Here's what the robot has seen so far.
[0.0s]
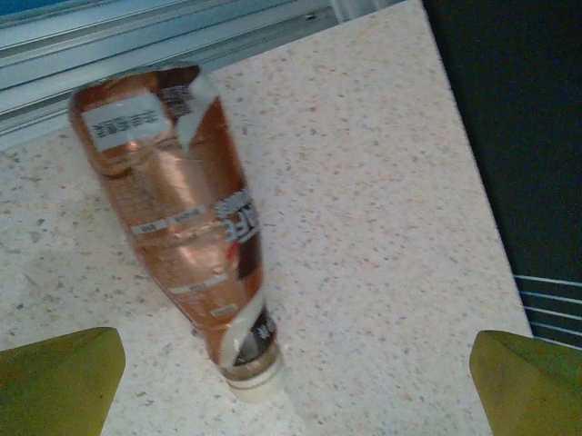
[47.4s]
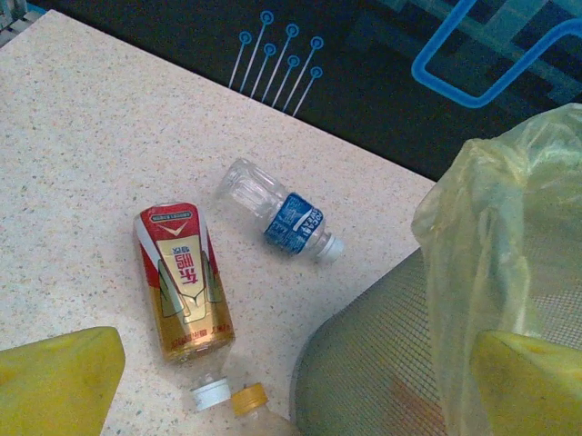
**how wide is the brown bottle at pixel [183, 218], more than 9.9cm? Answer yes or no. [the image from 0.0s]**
no

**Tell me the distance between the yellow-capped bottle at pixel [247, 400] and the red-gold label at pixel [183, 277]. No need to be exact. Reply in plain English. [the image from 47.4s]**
Approximately 12cm.

